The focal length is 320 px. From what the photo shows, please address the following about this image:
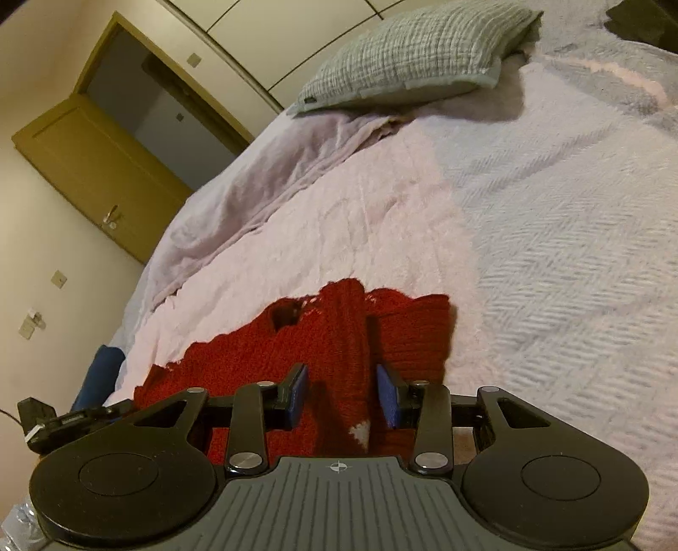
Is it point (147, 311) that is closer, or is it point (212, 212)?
point (212, 212)

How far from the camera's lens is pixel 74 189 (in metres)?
1.39

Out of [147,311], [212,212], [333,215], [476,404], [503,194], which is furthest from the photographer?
[147,311]

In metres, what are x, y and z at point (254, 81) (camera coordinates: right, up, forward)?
(-0.503, 1.303, 1.569)

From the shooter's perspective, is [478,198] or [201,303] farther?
[201,303]

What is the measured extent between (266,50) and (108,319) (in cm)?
188.6

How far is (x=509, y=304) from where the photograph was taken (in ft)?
0.55

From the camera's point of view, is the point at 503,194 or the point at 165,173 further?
the point at 165,173

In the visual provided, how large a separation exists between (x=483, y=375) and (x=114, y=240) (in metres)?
2.15

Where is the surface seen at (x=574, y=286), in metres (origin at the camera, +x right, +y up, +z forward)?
(0.134, 0.005, 0.142)

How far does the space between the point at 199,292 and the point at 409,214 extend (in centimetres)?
44.0

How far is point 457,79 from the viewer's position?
274 mm

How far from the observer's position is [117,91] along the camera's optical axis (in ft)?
6.47

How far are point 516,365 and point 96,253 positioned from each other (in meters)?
2.20

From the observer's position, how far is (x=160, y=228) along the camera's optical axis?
191.2 centimetres

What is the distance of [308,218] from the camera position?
1.415 feet

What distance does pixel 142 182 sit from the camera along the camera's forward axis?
1.83 m

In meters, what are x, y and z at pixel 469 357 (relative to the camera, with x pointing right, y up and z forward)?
(0.076, -0.036, 0.167)

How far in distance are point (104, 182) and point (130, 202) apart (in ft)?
0.81

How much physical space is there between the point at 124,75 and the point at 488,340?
3295 mm

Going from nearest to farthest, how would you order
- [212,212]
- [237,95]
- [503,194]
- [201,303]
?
[503,194] → [201,303] → [212,212] → [237,95]

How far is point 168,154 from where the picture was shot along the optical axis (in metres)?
2.73

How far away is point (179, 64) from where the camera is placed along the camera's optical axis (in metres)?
1.41
